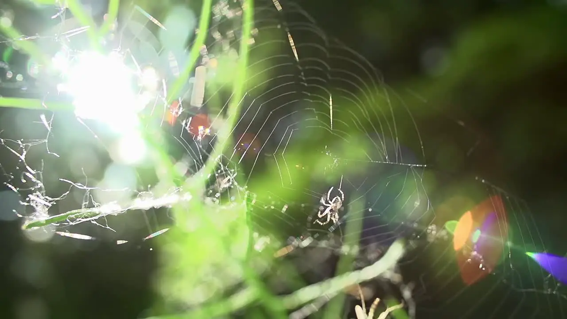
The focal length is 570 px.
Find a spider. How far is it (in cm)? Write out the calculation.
Pixel: (330, 207)
Edges: (322, 224), (339, 188)
Apparent size = √((339 - 322)² + (224 - 188)²) = 40 px
Real size ≈ 1.8 cm
Depth = focal length · real size / apparent size = 570 · 1.8 / 40 = 25.6 cm
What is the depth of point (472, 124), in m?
0.286
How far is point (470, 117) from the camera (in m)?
0.286
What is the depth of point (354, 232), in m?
0.275
